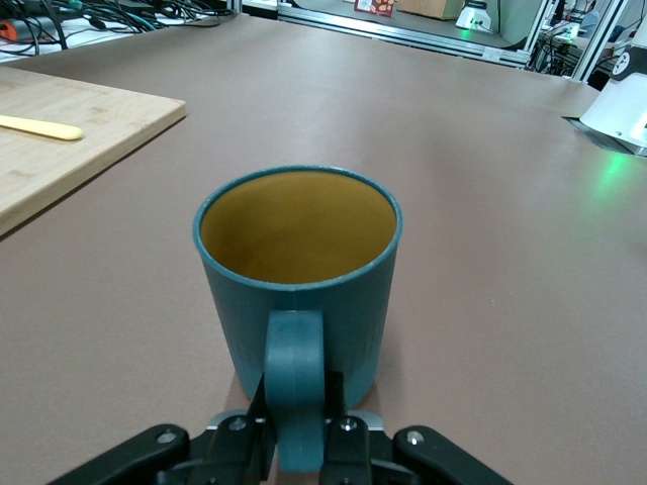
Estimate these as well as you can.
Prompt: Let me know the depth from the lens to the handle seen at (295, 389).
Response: 4.5in

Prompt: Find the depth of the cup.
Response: 7.6in

